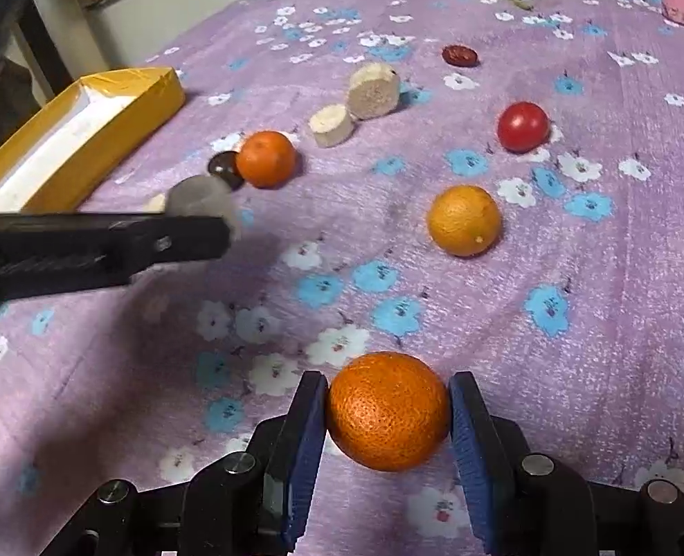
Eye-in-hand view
Tell me which of the red tomato near column 522, row 127 and the purple floral tabletop near column 664, row 255 is more distant from the lens. Answer in a sentence.
=> The red tomato is the more distant one.
Tell me which of the point at column 297, row 232 and the point at column 194, row 12 is more distant from the lens. Answer in a sentence.
=> The point at column 194, row 12 is the more distant one.
Tell me which of the point at column 633, row 185 and the point at column 230, row 73 is more distant from the lens. Answer in a sentence.
=> The point at column 230, row 73 is the more distant one.
Tell me which of the point at column 295, row 254 and the point at column 229, row 160 is more distant from the lens. Answer in a sentence.
=> The point at column 229, row 160 is the more distant one.
From this vantage point, how far off is the point at column 289, row 148? I need it in cm. Tell me briefly.
=> Looks like 24.1 centimetres.
If I drew a straight line from the purple floral tabletop near column 664, row 255 to the point at column 295, row 254, how long would it be? I need it in cm. Tell me briefly.
=> Estimated: 18.0 centimetres.
